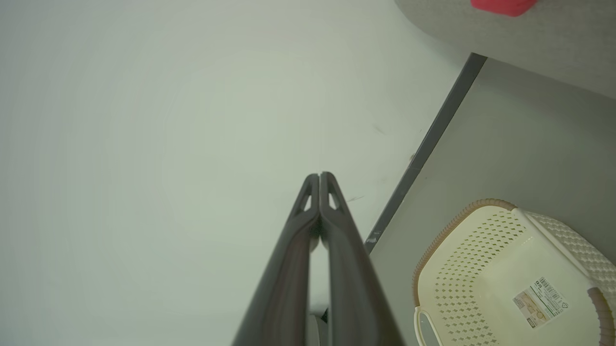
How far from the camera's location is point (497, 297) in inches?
18.52

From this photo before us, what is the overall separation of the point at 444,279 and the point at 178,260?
2.721 feet

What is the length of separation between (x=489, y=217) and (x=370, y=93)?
362mm

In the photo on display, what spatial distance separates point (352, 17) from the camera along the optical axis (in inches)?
18.63

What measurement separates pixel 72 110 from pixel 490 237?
89.0 centimetres

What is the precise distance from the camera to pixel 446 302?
1.615 feet

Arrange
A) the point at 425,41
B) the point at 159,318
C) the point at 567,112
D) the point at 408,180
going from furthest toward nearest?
the point at 159,318, the point at 408,180, the point at 425,41, the point at 567,112

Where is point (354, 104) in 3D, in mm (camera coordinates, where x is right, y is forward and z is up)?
(118, 591, 166)

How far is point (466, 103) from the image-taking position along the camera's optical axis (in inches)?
24.00

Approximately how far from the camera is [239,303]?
106.8 centimetres

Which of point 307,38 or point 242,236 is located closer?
point 307,38

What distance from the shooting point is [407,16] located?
1.371ft

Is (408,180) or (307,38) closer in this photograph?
(307,38)

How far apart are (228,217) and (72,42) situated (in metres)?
0.556

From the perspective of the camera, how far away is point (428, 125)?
2.178 feet

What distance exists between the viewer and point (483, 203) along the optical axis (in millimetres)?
374

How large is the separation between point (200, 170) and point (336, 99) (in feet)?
1.314

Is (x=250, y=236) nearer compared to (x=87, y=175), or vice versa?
(x=87, y=175)

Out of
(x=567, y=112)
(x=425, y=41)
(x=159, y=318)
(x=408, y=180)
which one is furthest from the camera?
(x=159, y=318)

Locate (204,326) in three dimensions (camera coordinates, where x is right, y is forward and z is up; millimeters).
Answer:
(-519, 1172, -786)

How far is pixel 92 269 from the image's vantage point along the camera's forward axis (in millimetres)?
786

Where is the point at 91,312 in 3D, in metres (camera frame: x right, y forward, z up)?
(-0.906, 0.939, -0.595)

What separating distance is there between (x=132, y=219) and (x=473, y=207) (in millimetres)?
857
